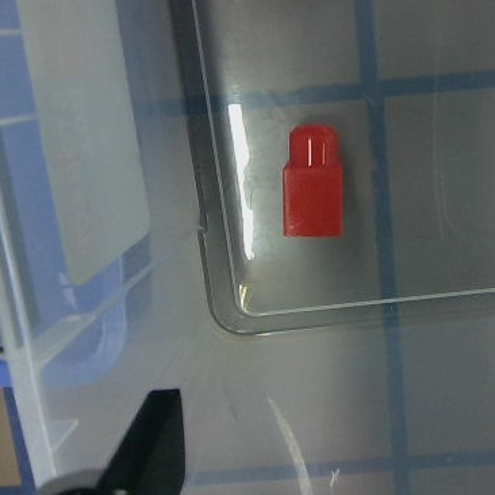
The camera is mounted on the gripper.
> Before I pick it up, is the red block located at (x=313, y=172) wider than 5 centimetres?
no
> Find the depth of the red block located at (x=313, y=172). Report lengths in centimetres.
approx. 32.2 centimetres
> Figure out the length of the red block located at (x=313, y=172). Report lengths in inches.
approx. 2.3 inches
